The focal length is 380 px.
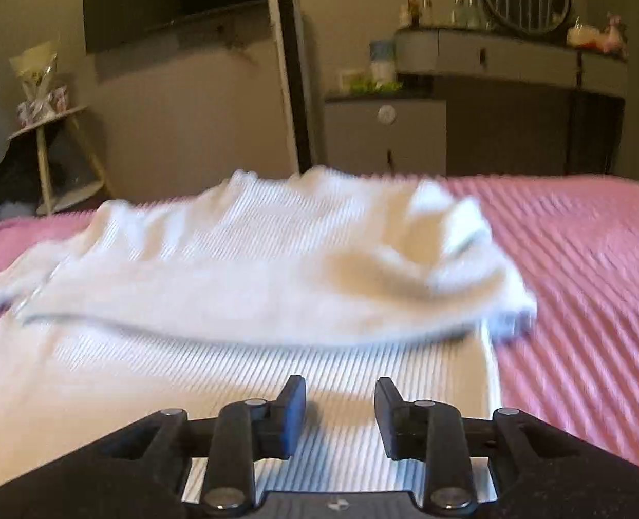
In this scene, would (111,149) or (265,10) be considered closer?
(265,10)

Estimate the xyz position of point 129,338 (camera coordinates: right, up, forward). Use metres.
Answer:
(-0.115, -0.045, 0.208)

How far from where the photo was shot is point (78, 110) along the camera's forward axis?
56.76 inches

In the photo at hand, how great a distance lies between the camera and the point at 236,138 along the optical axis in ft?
5.602

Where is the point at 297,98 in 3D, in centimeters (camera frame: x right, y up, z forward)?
(-8.7, 60.4, 135.4)

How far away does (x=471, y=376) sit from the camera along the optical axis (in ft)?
0.527

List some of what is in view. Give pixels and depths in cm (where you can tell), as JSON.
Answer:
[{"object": "small wooden side table", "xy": [51, 154]}, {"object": "pink bedspread", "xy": [631, 308], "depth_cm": 18.4}, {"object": "tall white tower fan", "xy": [293, 77], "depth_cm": 131.8}, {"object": "white ribbed sweater", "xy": [241, 277], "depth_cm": 24.7}, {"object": "grey drawer cabinet", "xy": [384, 134], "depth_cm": 122.3}]

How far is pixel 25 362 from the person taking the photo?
0.652 ft

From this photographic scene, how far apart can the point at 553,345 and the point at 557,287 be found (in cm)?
5.4

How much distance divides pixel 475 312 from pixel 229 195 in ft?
0.942

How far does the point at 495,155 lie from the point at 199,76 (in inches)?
54.94

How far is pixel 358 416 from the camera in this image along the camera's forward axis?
0.492 feet

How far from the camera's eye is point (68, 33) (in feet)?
4.675

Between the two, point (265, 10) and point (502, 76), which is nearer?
point (502, 76)

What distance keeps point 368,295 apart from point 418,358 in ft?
0.164

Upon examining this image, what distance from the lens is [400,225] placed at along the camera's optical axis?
0.294m

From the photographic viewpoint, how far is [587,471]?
49 mm

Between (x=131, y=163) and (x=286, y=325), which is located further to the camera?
(x=131, y=163)
